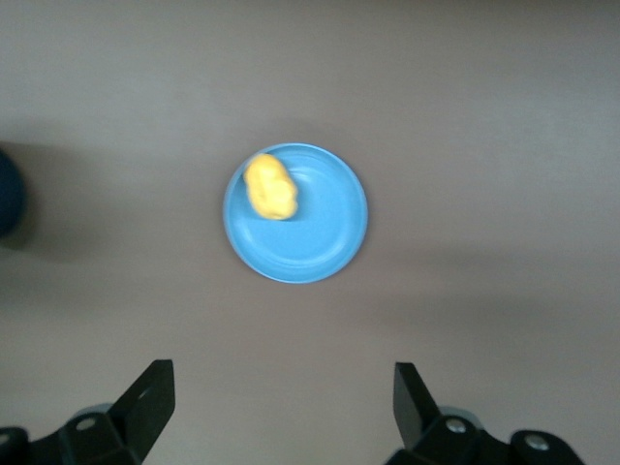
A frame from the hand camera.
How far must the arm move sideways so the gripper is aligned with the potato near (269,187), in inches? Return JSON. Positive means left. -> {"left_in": 1.6}
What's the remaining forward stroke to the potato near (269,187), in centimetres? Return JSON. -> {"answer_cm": 33.8}
